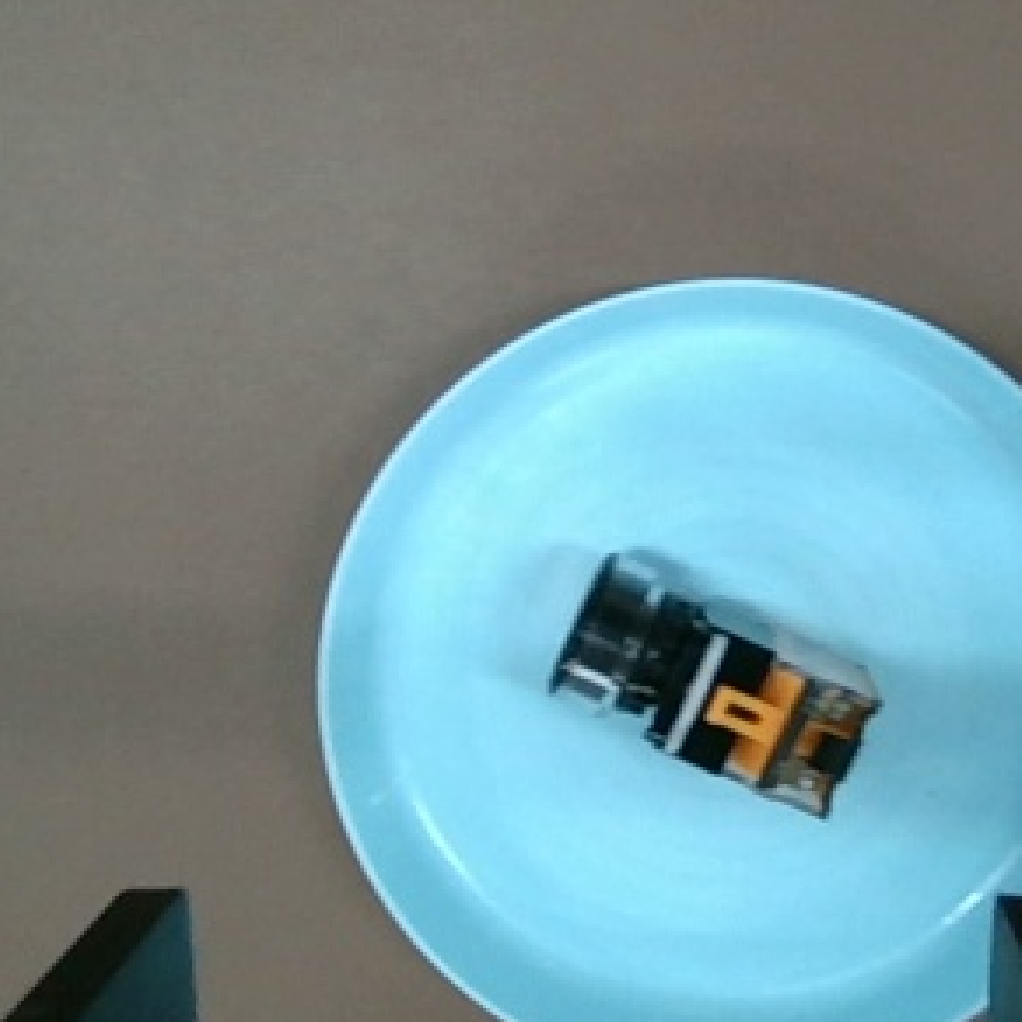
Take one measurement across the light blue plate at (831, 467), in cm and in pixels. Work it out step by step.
Physical span ≈ 18.5 cm
Edge pixels: (448, 973), (1016, 388)
Span in the image = √((1016 − 448)² + (973 − 388)²) = 815 px
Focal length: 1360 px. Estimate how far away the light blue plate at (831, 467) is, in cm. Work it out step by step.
Distance from the camera = focal length × physical span / span in the image = 1360 × 18.5 / 815 = 30.9 cm
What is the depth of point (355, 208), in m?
0.310
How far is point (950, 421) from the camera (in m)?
0.305
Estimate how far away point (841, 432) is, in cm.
30.8
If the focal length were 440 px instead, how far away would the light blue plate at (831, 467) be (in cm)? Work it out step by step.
Distance from the camera = focal length × physical span / span in the image = 440 × 18.5 / 815 = 10.0 cm
